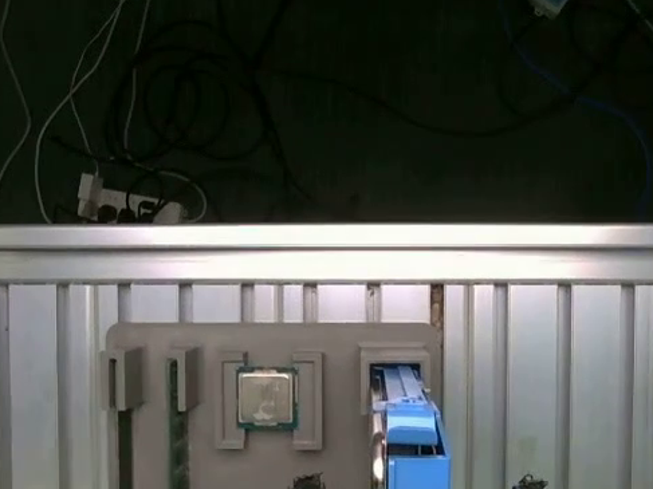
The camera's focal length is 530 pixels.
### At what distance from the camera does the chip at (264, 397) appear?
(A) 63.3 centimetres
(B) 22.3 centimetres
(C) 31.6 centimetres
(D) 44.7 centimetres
C

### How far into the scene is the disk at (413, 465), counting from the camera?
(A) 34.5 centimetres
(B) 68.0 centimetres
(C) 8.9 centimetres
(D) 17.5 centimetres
D

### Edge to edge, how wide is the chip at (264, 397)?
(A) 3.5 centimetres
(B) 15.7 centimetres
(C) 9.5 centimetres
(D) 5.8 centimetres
A

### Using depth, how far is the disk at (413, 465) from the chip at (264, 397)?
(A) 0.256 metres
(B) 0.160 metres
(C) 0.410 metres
B

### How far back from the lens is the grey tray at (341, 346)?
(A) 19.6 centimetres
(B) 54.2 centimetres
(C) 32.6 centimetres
C

